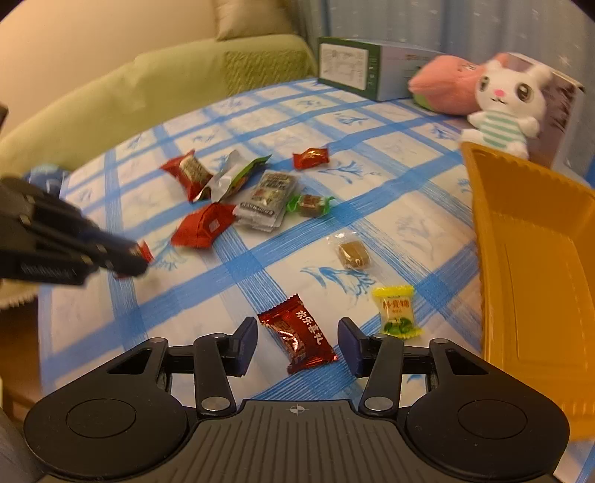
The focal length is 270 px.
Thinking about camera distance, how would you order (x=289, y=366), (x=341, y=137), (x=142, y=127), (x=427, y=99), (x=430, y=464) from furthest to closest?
(x=142, y=127) > (x=427, y=99) > (x=341, y=137) > (x=289, y=366) > (x=430, y=464)

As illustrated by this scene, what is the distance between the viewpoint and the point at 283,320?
18.5 centimetres

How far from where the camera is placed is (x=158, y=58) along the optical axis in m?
0.99

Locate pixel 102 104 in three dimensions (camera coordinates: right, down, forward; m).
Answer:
(-0.984, -0.771, 0.995)

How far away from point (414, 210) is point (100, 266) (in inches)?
11.21

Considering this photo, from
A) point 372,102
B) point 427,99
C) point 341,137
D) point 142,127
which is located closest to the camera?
point 341,137

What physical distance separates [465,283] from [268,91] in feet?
1.93

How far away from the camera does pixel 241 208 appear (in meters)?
0.26

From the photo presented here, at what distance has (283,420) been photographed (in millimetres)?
52

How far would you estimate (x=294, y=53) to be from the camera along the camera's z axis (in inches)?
44.03

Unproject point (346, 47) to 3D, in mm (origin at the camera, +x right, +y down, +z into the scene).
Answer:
(106, -451, 468)

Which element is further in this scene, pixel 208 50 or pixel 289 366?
pixel 208 50

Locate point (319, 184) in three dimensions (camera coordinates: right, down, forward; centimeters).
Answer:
(2.6, -8.3, 30.9)

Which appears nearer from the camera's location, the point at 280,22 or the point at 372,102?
the point at 372,102

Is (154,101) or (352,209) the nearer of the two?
(352,209)

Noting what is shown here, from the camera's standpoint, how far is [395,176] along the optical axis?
0.31m

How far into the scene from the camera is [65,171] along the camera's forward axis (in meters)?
1.08

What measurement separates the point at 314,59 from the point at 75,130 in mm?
1347

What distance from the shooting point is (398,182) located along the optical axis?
0.30 meters

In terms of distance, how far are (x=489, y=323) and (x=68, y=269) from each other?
0.23 meters

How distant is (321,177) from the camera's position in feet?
1.04

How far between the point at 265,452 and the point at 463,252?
25.0 centimetres

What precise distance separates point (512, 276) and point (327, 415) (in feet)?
0.79
